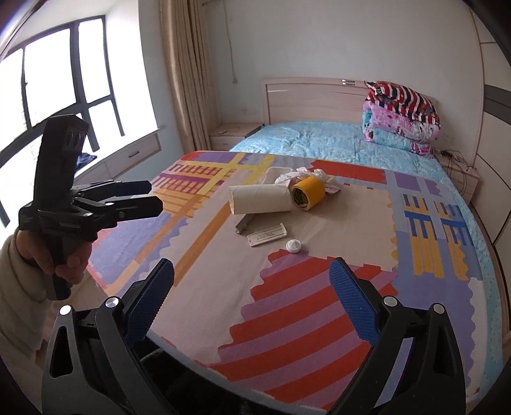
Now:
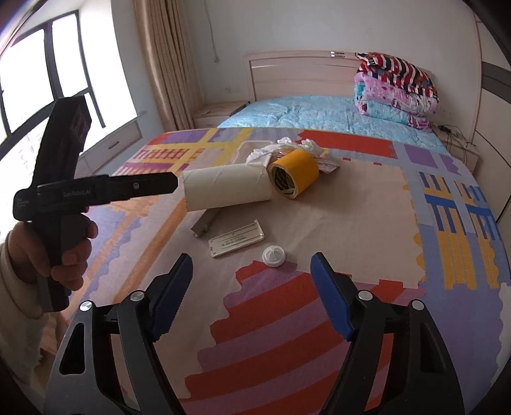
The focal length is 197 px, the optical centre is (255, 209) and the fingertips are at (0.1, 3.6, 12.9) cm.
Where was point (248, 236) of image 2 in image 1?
[276, 233]
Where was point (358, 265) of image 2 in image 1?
[350, 254]
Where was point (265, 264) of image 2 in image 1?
[287, 251]
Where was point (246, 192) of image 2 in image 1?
[275, 204]
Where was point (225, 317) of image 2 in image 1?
[261, 283]
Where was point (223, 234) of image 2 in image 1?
[258, 232]
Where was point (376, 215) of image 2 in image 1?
[364, 223]
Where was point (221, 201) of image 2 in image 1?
[257, 209]
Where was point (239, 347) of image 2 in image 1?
[270, 303]
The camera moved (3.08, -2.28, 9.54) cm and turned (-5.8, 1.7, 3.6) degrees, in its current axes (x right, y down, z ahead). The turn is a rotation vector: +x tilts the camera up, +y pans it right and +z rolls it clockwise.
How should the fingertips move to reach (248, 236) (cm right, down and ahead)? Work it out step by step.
In image 1: (276, 233)
Lens distortion: small
Corrected for the turn = (276, 233) rotated by (5.8, -1.7, -3.6) degrees = (271, 212)
Parallax in y = 212 - 236 = -24 px
Pixels from centre = 212 - 209 = 3 px
Depth = (focal length * move down - pixels from centre * move ahead) / parallax = (197 * (-2.28) - 3 * 9.54) / (-24) = (-449.16 - 28.62) / (-24) = -477.78 / (-24) = 19.9 cm
Right of the camera = (x - centre x) * depth / focal length = (248 - 255) * 19.9 / 197 = -0.7 cm
Down from the camera = (y - centre y) * depth / focal length = (236 - 209) * 19.9 / 197 = 2.7 cm
Offset = (right, down, depth) - fingertips = (-0.7, 2.7, 19.9) - (0.1, 3.6, 12.9) = (-0.8, -0.9, 7.0) cm
Between the fingers? no
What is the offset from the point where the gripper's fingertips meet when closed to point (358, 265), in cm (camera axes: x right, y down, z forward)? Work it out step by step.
In image 1: (350, 254)
Lens distortion: large, but it mostly cancels out here
Corrected for the turn = (350, 254) rotated by (5.8, -1.7, -3.6) degrees = (343, 227)
Parallax in y = 227 - 265 = -38 px
Pixels from centre = 227 - 209 = 18 px
Depth = (focal length * move down - pixels from centre * move ahead) / parallax = (197 * (-2.28) - 18 * 9.54) / (-38) = (-449.16 - 171.72) / (-38) = -620.88 / (-38) = 16.3 cm
Right of the camera ~ 9.8 cm
Down from the camera ~ 5.4 cm
Offset = (right, down, depth) - fingertips = (9.8, 5.4, 16.3) - (0.1, 3.6, 12.9) = (9.7, 1.8, 3.4) cm
Between the fingers? no
